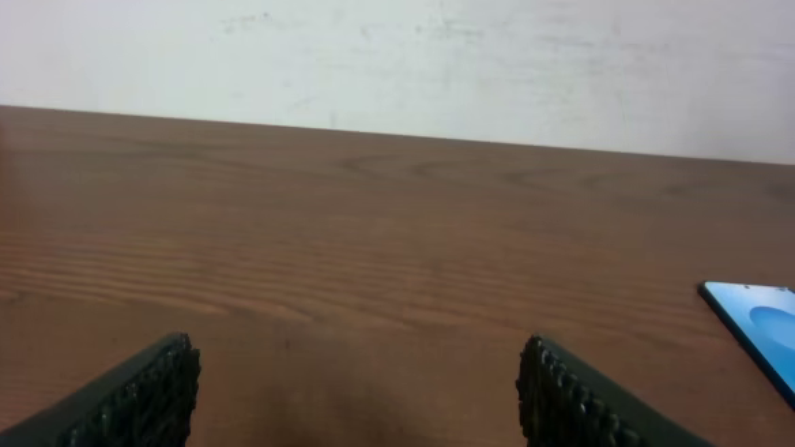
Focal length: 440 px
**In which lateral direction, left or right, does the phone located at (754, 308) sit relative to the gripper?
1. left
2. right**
2

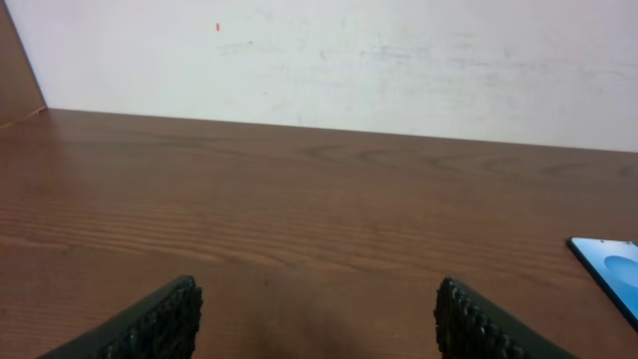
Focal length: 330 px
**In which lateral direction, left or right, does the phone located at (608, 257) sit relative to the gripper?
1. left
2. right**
2

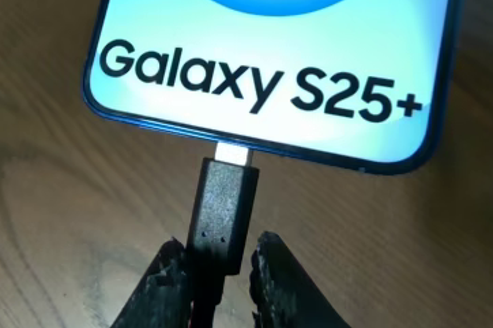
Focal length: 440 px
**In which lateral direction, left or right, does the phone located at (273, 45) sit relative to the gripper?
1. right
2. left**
1

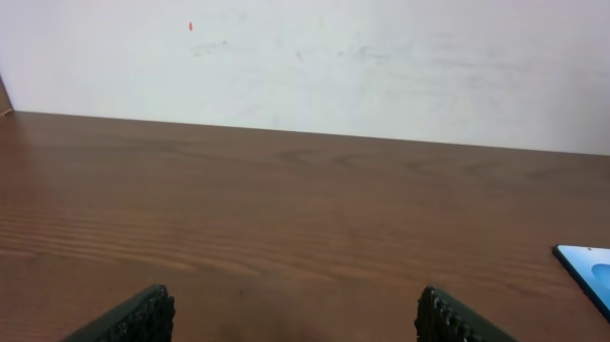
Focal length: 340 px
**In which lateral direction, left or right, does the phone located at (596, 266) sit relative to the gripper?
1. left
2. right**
2

